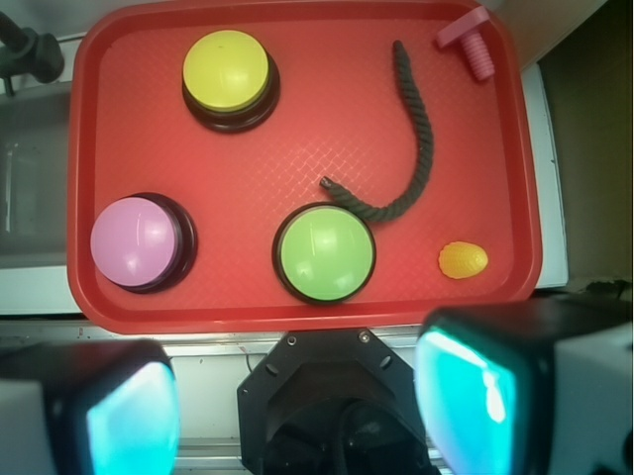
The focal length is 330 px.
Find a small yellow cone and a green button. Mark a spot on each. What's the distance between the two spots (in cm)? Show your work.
Small yellow cone: pixel (463, 259), depth ≈ 26.5 cm
Green button: pixel (324, 252), depth ≈ 25.1 cm
Difference in the image plane ≈ 11.5 cm
Depth difference = 26.5 - 25.1 = 1.4 cm
Total distance = √(difference in the image plane² + depth difference²) = √(11.5² + 1.4²) = 11.6 cm
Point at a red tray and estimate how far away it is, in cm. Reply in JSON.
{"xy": [130, 130], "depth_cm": 28.8}
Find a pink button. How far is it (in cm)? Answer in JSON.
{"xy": [135, 242], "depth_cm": 24.4}
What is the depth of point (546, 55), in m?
0.294
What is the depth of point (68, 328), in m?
0.290
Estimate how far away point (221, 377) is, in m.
0.284
